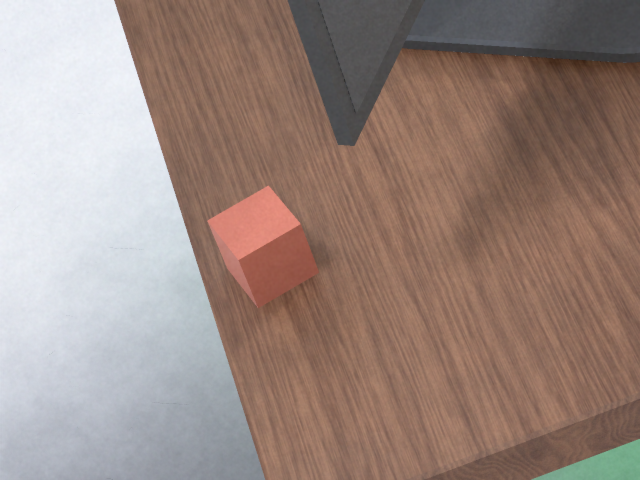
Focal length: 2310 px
the point at (394, 320) observed depth ... 1082 mm
shallower of the point at (290, 286) and the point at (65, 116) ... the point at (290, 286)
the cube at (263, 246) depth (from camera) ... 1089 mm
the point at (80, 131) camera depth ... 2615 mm
further back: the point at (243, 433) or the point at (274, 198) ... the point at (243, 433)
Euclidean the cube at (263, 246)–the point at (65, 116) ... 1581 mm
est. distance the point at (243, 433) to the point at (80, 131) ... 526 mm
estimated depth of the point at (418, 0) ... 1058 mm
